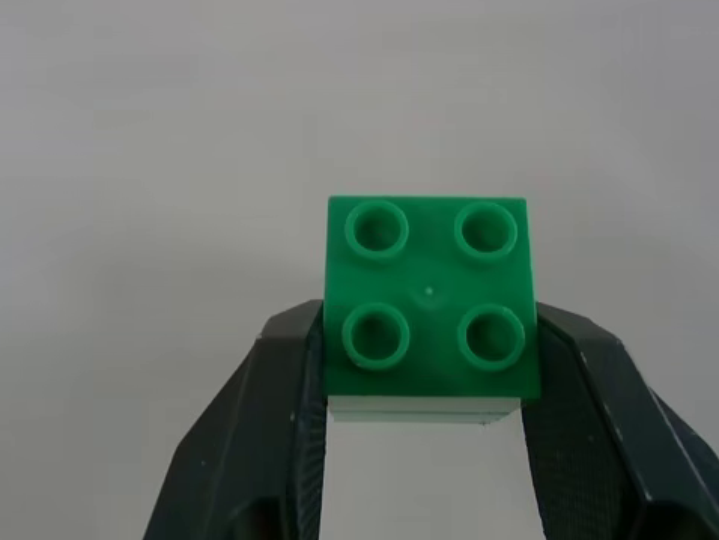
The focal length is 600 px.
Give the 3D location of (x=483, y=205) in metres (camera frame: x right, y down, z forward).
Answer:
(0.019, -0.010, 0.091)

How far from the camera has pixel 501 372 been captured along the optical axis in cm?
8.3

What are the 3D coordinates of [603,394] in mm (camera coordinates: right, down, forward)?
(28, 14, 66)

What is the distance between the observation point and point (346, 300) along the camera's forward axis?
0.292ft

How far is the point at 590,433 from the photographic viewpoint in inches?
2.59

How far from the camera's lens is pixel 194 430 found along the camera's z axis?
0.067 meters

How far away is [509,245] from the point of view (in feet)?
0.289

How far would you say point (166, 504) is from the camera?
6.1 cm

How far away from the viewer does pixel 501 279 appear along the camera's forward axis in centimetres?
8.8

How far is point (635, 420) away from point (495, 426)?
19 millimetres

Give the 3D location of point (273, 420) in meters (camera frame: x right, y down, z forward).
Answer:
(-0.009, 0.017, 0.065)

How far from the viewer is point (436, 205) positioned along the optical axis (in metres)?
0.093

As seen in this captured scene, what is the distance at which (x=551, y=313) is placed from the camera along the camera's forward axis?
0.287 feet

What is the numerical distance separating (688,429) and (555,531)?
24 millimetres
